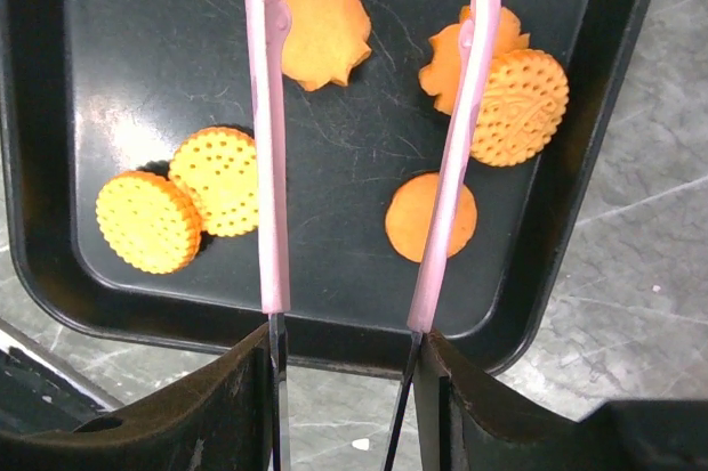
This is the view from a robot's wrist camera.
[request] If this photo were flipped horizontally, would the orange cookie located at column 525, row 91 appear on the right or left side of the gripper?
a. right b. left
[reply] b.
[request] Would swinging the camera left bring the orange cookie closer to the middle of the image?
a. yes b. no
[reply] b.
